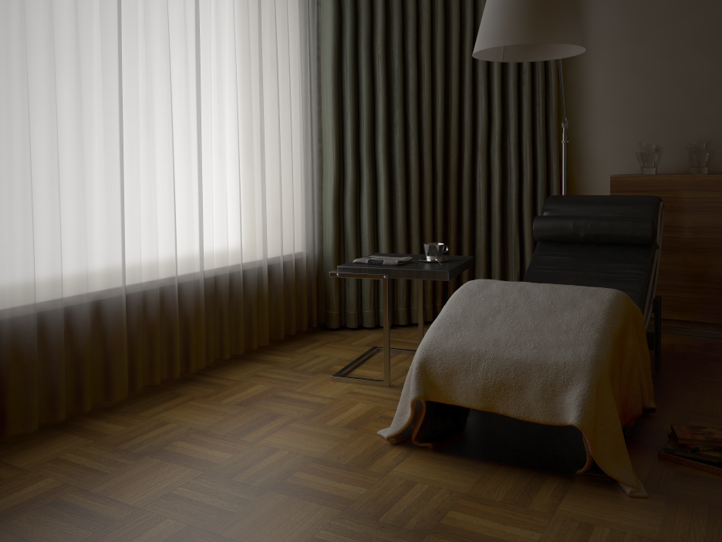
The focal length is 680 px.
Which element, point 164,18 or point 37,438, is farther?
point 164,18

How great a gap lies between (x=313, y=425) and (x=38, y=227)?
4.06ft

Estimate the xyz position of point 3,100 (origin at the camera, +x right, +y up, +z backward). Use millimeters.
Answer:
(-1219, 579, -2290)

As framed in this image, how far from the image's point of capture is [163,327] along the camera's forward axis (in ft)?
9.96

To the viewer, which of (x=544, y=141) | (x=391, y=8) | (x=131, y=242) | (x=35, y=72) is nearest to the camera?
(x=35, y=72)

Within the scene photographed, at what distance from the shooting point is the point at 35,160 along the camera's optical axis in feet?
7.98

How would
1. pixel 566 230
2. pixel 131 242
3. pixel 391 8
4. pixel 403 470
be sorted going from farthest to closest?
pixel 391 8 > pixel 566 230 > pixel 131 242 > pixel 403 470

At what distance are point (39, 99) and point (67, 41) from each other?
255 mm

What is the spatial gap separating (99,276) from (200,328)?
60cm

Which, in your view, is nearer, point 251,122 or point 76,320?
point 76,320

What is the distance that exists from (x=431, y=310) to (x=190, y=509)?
2417 millimetres

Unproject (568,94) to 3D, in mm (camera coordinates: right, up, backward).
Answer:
(1369, 1157, -4381)

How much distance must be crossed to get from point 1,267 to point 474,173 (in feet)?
9.09

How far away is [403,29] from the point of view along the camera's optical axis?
3958 mm

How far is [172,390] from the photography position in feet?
10.0

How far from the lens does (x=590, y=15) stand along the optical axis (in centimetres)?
424

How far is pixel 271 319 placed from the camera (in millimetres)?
3722

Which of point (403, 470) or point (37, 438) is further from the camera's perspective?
point (37, 438)

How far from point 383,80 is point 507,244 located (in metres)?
1.30

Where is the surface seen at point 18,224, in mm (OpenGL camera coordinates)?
(-1196, 164, -2384)

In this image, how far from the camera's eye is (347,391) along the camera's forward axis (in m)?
2.99

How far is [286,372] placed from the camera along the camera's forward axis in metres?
3.28

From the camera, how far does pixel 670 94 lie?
4.08 metres
